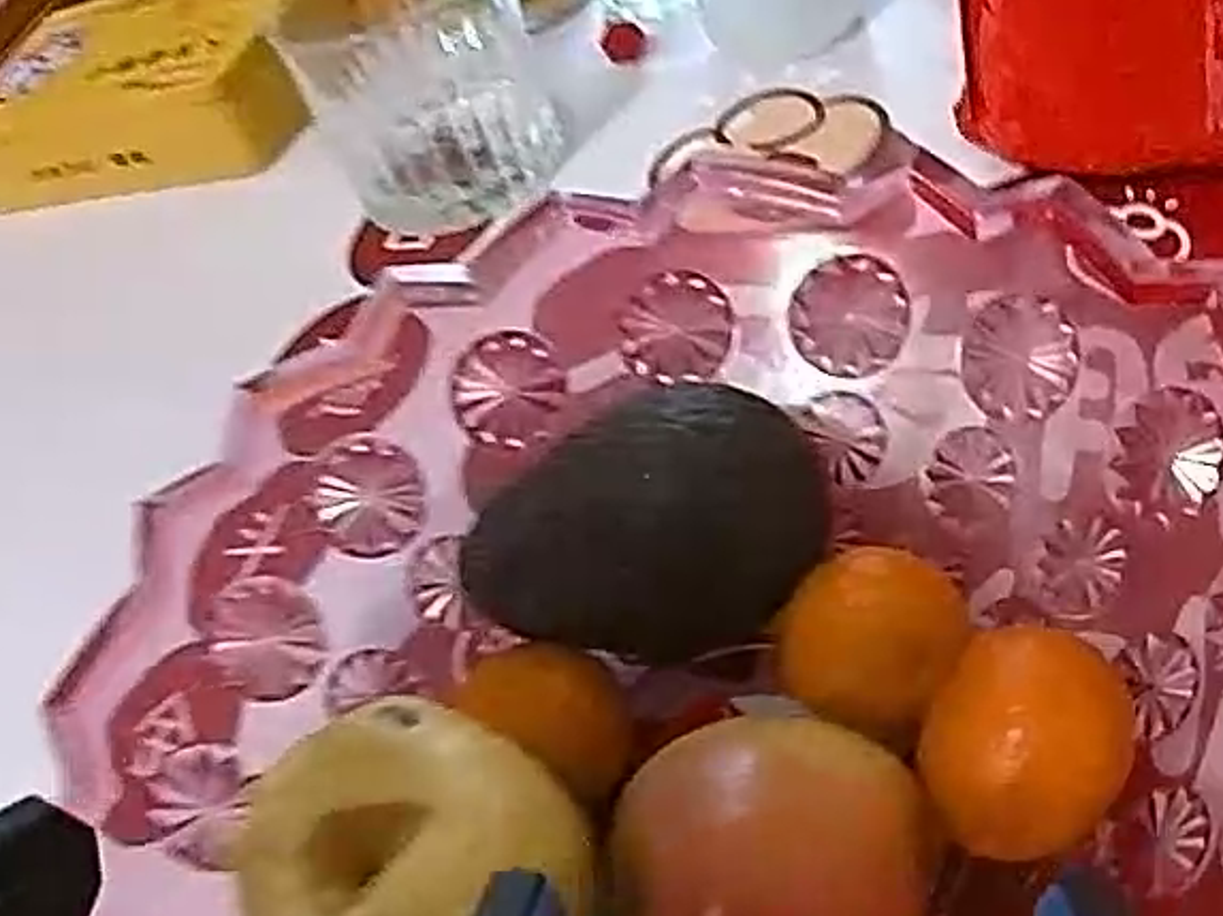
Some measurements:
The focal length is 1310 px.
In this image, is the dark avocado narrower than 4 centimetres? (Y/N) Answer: N
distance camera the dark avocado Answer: 26.1 centimetres.
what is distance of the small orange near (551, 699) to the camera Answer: 26.2 centimetres or so.
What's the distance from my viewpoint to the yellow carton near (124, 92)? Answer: Estimated at 45.4 centimetres.
